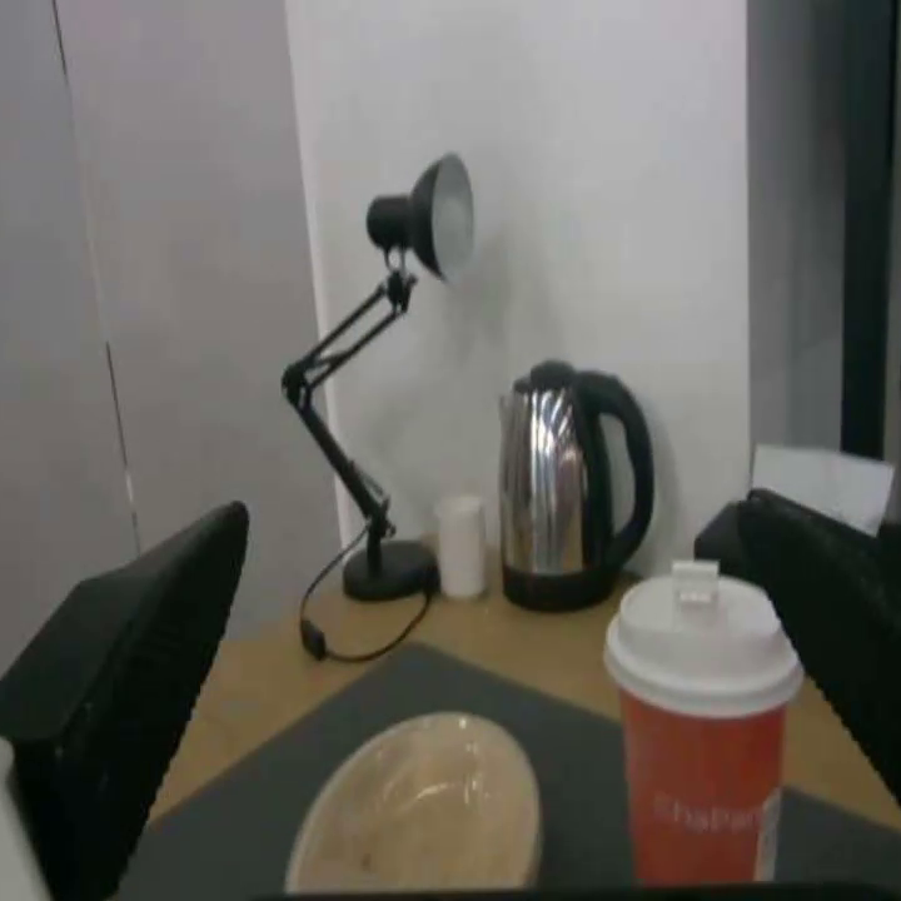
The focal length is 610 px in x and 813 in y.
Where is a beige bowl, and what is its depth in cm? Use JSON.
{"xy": [434, 805], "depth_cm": 44.7}
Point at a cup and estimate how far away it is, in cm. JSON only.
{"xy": [701, 661], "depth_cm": 26.5}
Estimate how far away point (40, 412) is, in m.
1.042
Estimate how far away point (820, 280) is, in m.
0.789
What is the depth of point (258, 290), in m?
1.200
